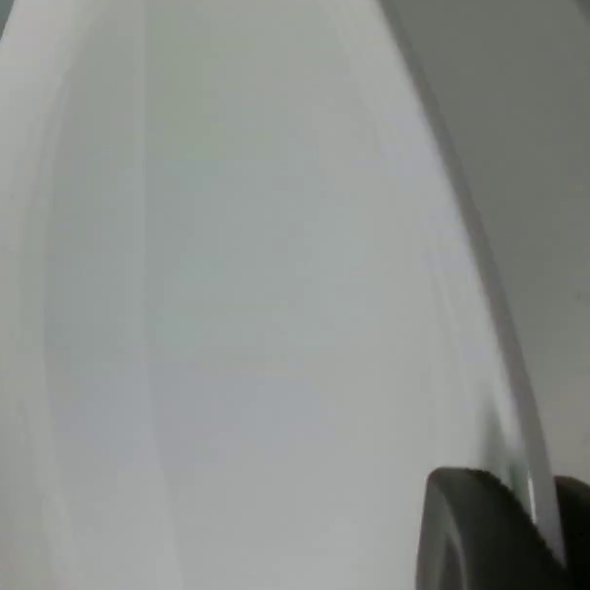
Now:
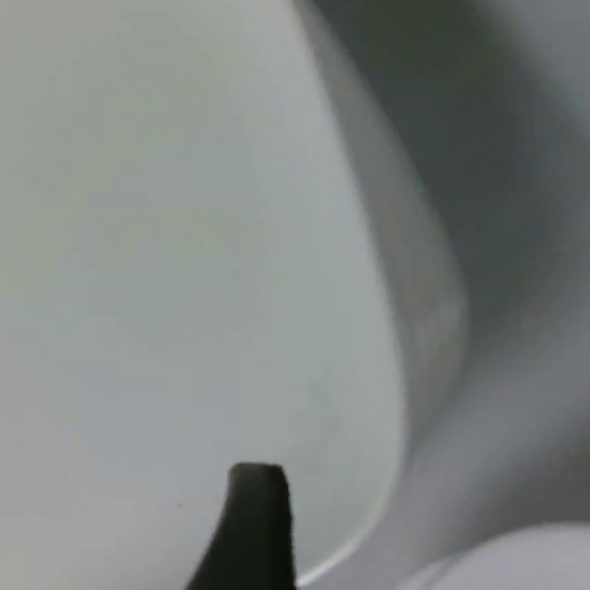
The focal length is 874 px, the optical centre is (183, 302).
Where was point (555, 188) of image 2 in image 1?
out of view
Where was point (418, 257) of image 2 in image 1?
out of view
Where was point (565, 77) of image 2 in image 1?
out of view
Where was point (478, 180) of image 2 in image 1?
out of view
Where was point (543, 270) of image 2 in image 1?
out of view
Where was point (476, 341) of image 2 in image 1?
out of view
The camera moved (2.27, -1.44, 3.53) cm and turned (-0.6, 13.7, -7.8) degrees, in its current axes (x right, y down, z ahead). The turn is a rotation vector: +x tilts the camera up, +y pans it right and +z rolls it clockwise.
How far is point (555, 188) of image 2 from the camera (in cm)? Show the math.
Same point in image 1: out of view, so can't triangulate
Estimated depth: about 23.7 cm
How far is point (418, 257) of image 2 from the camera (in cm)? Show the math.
Same point in image 1: out of view, so can't triangulate
Estimated depth: about 20.8 cm
